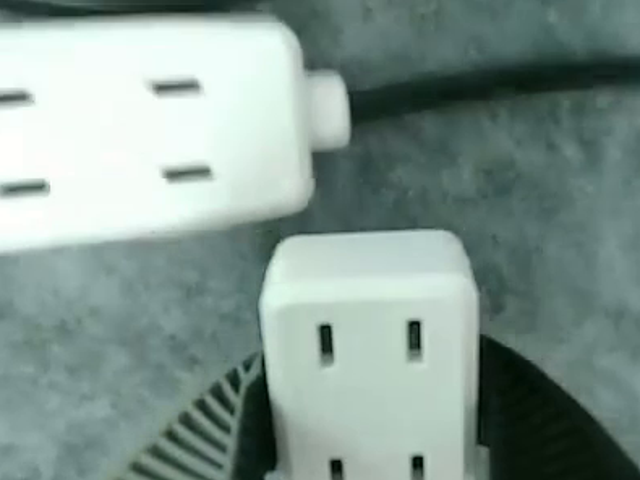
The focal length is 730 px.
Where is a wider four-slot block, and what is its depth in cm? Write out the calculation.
Location: (117, 151)
Edges: (130, 19), (140, 239)
Apparent size = sqrt((140 - 130)^2 + (239 - 19)^2) = 220 px
Real size ≈ 3.1 cm
Distance from the camera = focal length * real size / apparent size = 730 * 3.1 / 220 = 10.3 cm
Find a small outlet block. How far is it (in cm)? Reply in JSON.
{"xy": [370, 399], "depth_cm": 10.5}
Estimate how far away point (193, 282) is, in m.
0.128
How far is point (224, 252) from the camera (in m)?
0.128
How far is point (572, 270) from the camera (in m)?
0.137
